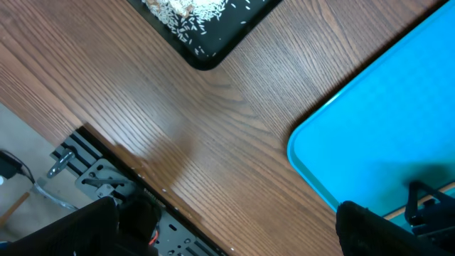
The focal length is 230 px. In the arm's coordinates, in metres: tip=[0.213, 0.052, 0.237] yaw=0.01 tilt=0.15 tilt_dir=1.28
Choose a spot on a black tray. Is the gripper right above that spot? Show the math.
Black tray: pixel (206, 28)
Going straight down, the gripper lands at: (220, 97)
Gap right in the picture ≈ -0.019 m
Gap up in the picture ≈ 0.091 m
Picture right, in the arm's axes = (cos(yaw), sin(yaw)) = (cos(0.01), sin(0.01)) = (1.000, 0.010)
Picture up, in the arm's axes = (-sin(yaw), cos(yaw)) = (-0.010, 1.000)
Move = gap right × picture right + gap up × picture up = -0.019 × (1.000, 0.010) + 0.091 × (-0.010, 1.000) = (-0.020, 0.091) m
Target = tip + move = (0.213, 0.052) + (-0.020, 0.091) = (0.193, 0.143) m
Length of the move = √((-0.020)² + 0.091²) = 0.093 m
Lined up (within 0.02 m)? 0.093 ≥ 0.02, so no
